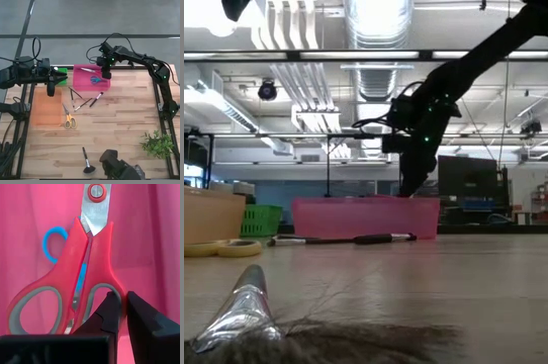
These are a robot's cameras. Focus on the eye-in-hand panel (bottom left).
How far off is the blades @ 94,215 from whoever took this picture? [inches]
~3.9in

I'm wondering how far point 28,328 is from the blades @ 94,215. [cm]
~13.4cm

